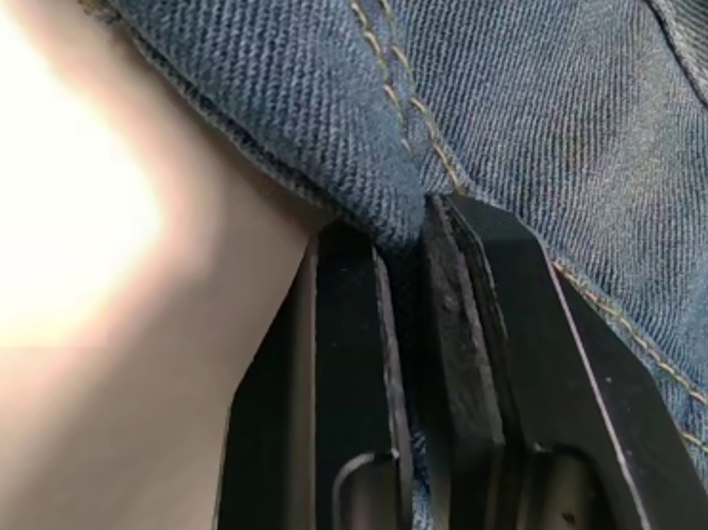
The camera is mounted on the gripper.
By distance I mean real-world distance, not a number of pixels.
(1) how far the point at x=153, y=387 from the point at x=350, y=195
Solution: The direct distance between the point at x=153, y=387 and the point at x=350, y=195 works out to 3.7 centimeters.
(2) how far the point at x=659, y=275 from the point at x=436, y=113
Solution: The direct distance between the point at x=659, y=275 and the point at x=436, y=113 works out to 4.2 centimeters.
(3) how far the point at x=701, y=10 from the point at x=602, y=229
Solution: The direct distance between the point at x=701, y=10 and the point at x=602, y=229 works out to 4.0 centimeters.
(4) Range to the point at x=350, y=195?
Solution: From the lens, the point at x=350, y=195 is about 7.7 centimeters away.
